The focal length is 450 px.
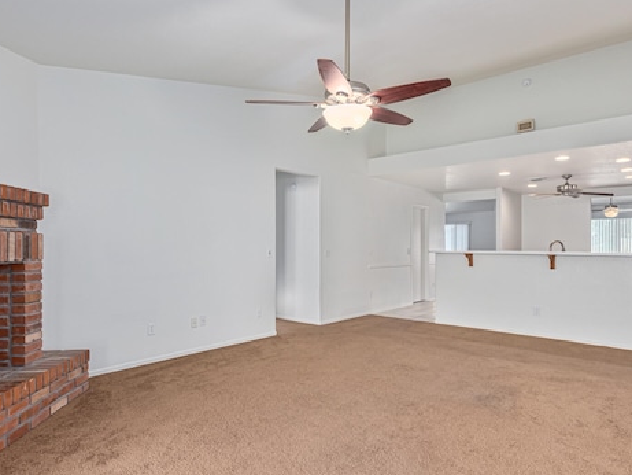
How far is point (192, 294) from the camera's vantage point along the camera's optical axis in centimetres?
462

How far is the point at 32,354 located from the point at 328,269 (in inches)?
152

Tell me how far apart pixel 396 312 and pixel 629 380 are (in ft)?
12.6

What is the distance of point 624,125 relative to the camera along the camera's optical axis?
4648 millimetres

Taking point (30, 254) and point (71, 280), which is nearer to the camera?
point (30, 254)

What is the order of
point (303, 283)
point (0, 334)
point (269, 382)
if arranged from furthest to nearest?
point (303, 283) > point (269, 382) > point (0, 334)

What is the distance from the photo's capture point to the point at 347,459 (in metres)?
2.31

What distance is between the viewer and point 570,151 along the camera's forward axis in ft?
16.6

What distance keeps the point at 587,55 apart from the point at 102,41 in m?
5.11

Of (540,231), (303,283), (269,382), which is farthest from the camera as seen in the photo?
(540,231)

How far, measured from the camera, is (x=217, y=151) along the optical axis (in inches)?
191

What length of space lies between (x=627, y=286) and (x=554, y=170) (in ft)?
6.55

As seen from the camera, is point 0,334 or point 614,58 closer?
point 0,334

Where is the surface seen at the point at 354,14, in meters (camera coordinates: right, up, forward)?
(0.29, 1.70, 3.46)

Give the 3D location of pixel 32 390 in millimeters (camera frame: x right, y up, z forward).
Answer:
(-1721, -928, 2710)

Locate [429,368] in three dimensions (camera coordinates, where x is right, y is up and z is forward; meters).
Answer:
(1.03, -1.19, 4.03)

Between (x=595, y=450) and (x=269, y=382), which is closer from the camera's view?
(x=595, y=450)

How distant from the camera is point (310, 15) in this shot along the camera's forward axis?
11.2ft

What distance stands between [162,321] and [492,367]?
3169 millimetres

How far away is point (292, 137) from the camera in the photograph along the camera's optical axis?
568 centimetres

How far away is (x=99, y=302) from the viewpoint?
13.1 ft

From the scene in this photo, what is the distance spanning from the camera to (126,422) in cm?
282

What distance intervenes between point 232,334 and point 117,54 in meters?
2.97
